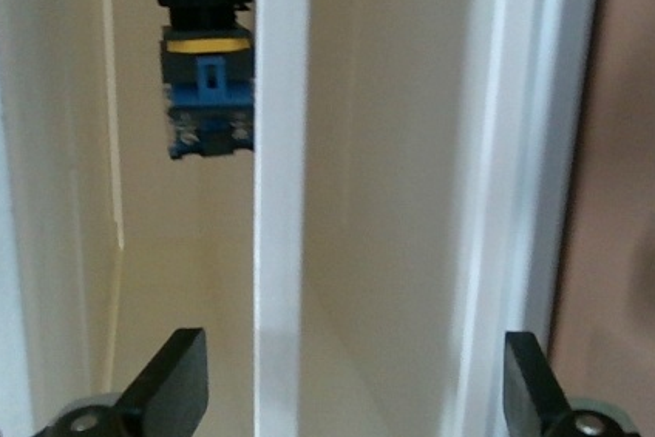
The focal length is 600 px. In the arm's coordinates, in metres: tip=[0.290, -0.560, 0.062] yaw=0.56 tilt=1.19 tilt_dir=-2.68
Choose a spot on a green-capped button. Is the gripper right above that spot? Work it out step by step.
Green-capped button: at (203, 31)
Going straight down, the gripper lands at: (353, 371)
Offset right in the image: about -0.010 m
Offset up in the image: about 0.094 m
Image right, in the arm's axes = (cos(yaw), sin(yaw)) = (cos(0.56), sin(0.56)) = (0.847, 0.531)
Image up, in the arm's axes = (-sin(yaw), cos(yaw)) = (-0.531, 0.847)
Move = offset right * image right + offset up * image up = -0.010 * (0.847, 0.531) + 0.094 * (-0.531, 0.847) = (-0.058, 0.074) m
Target = tip + move = (0.290, -0.560) + (-0.058, 0.074) = (0.232, -0.486) m
Distance to move = sqrt((-0.058)^2 + 0.074^2) = 0.094 m
Lined up (within 0.02 m)? 0.094 >= 0.02, so no
